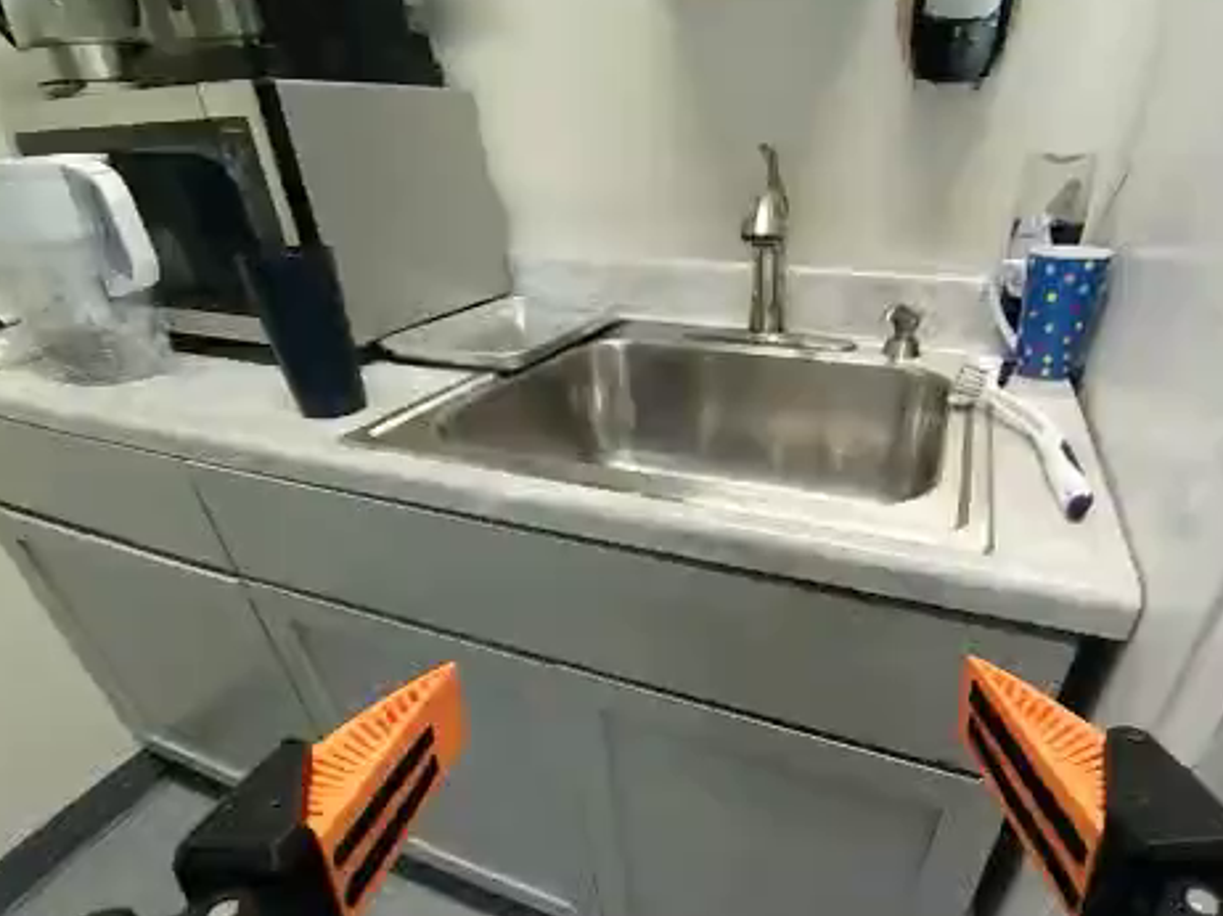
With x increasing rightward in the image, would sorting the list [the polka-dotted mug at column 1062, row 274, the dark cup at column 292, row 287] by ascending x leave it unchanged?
No.

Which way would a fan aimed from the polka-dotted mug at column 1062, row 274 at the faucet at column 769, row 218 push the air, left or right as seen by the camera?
Left.

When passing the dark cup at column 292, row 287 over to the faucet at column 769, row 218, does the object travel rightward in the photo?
Yes.

